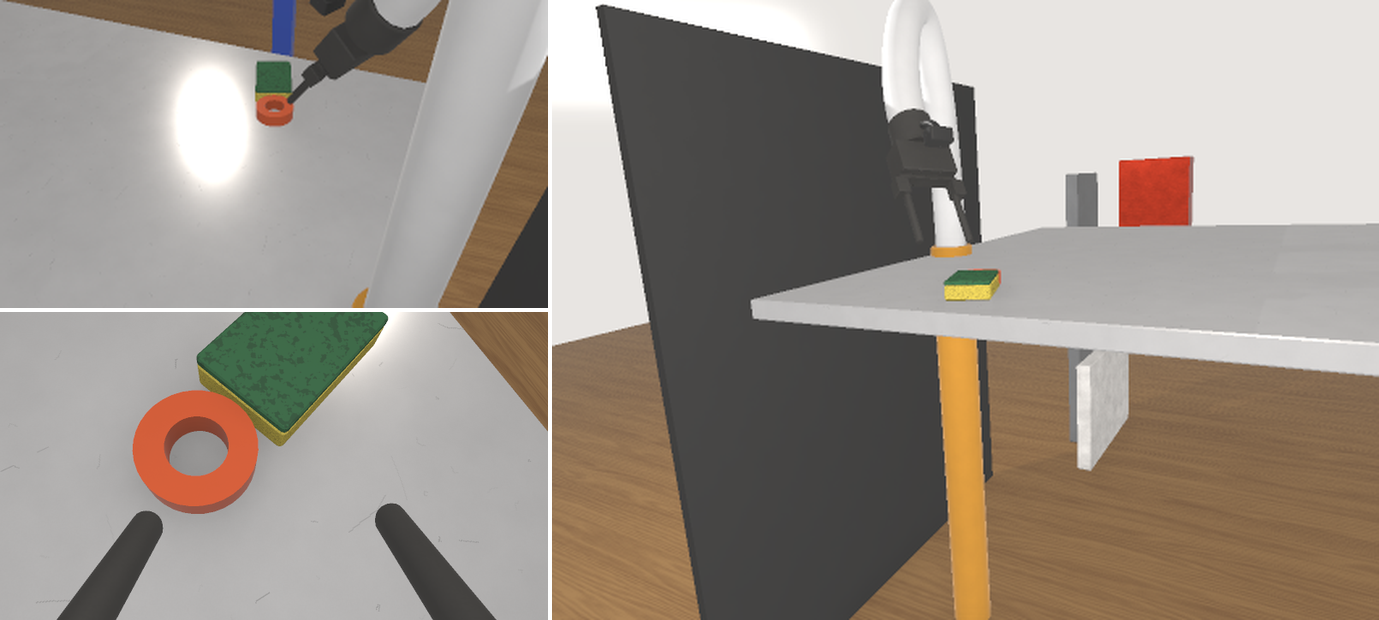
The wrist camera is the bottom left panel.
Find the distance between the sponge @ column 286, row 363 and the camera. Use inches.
Estimated at 8.4 inches.
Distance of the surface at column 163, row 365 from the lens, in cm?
23.5 centimetres.
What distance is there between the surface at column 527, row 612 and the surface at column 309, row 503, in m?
It's about 0.128 metres.
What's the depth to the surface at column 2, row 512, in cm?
The surface at column 2, row 512 sits about 20.0 centimetres away.
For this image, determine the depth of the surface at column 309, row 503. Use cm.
Its depth is about 21.8 centimetres.
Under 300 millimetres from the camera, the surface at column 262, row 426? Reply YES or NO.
YES
